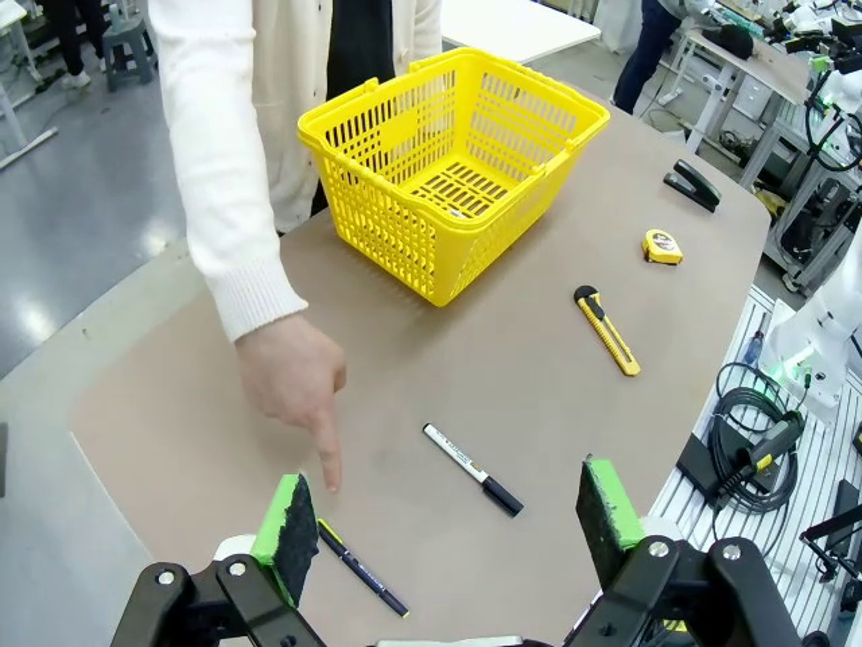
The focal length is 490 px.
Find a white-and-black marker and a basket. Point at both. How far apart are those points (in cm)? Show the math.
White-and-black marker: pixel (492, 488), depth: about 48.7 cm
Basket: pixel (441, 161), depth: about 76.4 cm
Offset in the image plane: about 44.2 cm
Depth offset = 76.4 - 48.7 = 27.7 cm
Distance = sqrt(offset in the image plane^2 + depth offset^2) = sqrt(44.2^2 + 27.7^2) = 52.2 cm
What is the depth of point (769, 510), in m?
0.629
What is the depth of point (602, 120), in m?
0.576
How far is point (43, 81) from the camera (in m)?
2.590
